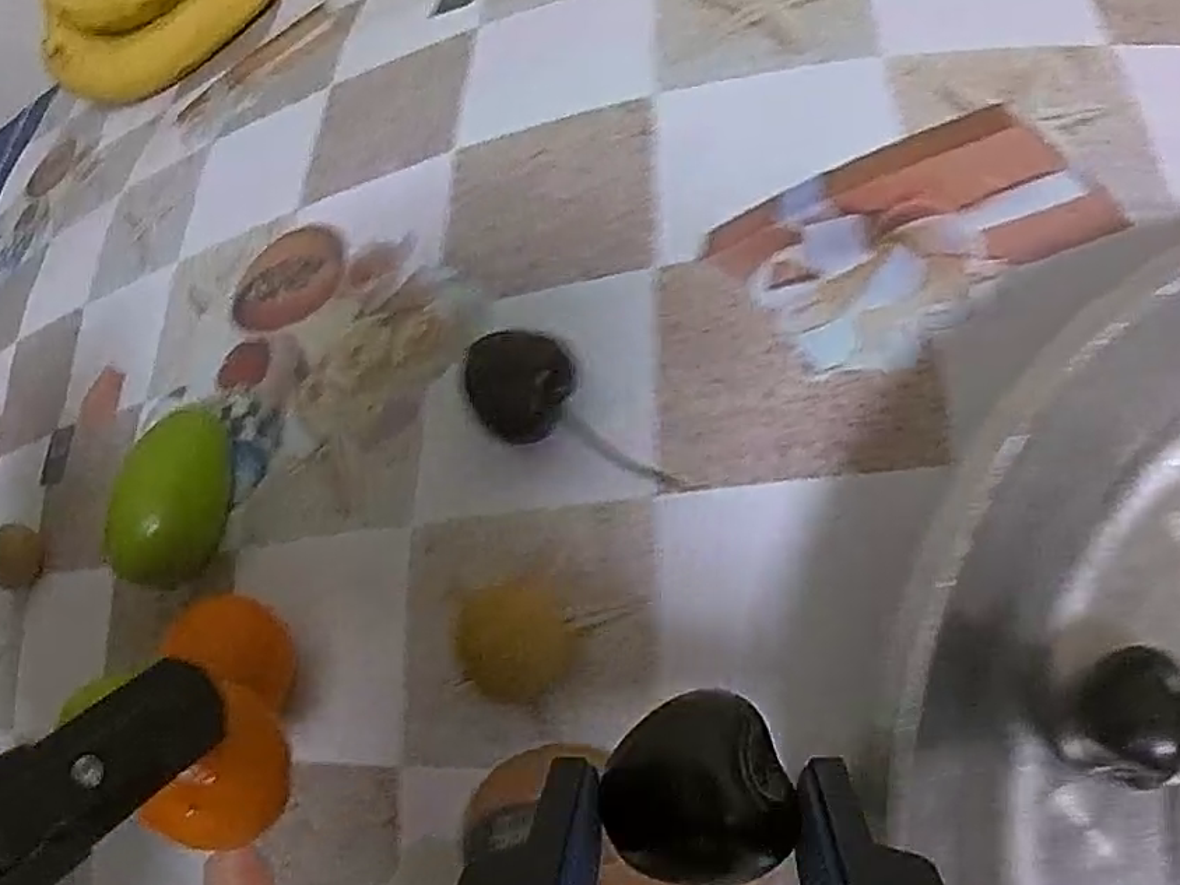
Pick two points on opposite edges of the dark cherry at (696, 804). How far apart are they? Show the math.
True size ~ 2.7 cm
Edge pixels: (655, 709), (732, 884)
Apparent size = sqrt((732 - 655)**2 + (884 - 709)**2) = 191 px
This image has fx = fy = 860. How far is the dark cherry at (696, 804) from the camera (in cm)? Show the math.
Depth = focal length * true size / apparent size = 860 * 2.7 / 191 = 12.2 cm
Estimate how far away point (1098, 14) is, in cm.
19.2
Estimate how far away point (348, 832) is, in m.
0.200
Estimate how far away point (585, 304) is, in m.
0.215
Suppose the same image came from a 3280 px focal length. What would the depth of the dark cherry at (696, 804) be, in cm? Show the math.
Depth = focal length * true size / apparent size = 3280 * 2.7 / 191 = 46.4 cm
